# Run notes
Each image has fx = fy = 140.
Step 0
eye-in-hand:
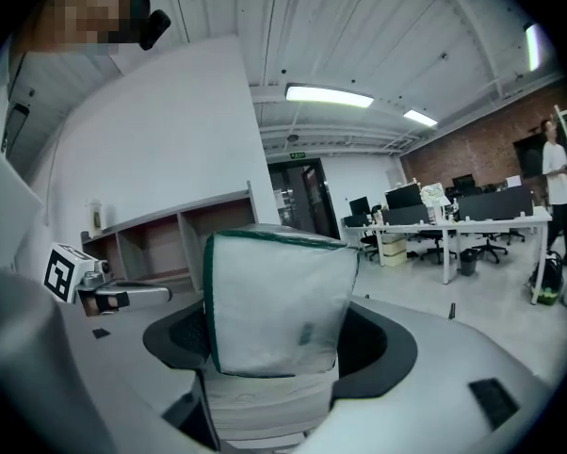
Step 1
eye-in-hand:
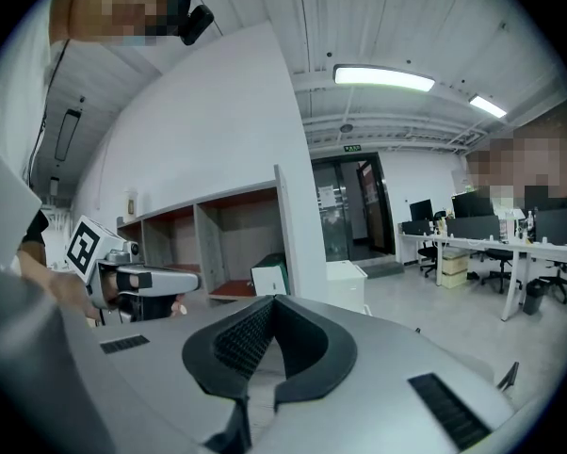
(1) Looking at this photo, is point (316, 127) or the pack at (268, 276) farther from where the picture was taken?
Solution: point (316, 127)
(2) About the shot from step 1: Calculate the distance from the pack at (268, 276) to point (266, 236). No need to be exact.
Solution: 190 mm
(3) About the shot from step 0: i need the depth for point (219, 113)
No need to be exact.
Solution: 554 mm
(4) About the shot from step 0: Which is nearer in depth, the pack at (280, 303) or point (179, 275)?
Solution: the pack at (280, 303)
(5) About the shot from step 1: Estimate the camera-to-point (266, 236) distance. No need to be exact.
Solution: 472 mm
